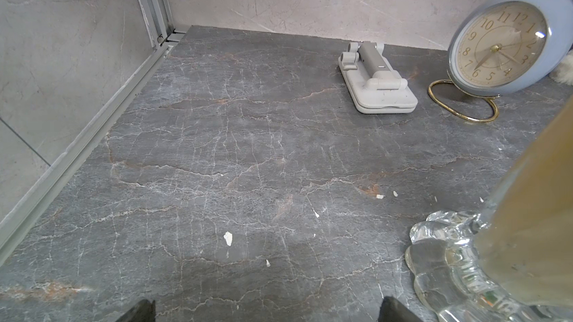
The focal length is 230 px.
> If a marble started at the blue clock at pixel (505, 43) and rolled straight toward the right edge of the photo, would it cross the photo's centre line?
A) yes B) no
B
> When adding a border on one side to centre the grey folding stand at pixel (377, 84), which side is left without a border, right or left?
A) left B) right
A
> With the camera turning rightward, would whatever is at the centre of the current view leave the shot earlier or later than the grey folding stand at pixel (377, 84)?
A) earlier B) later
A
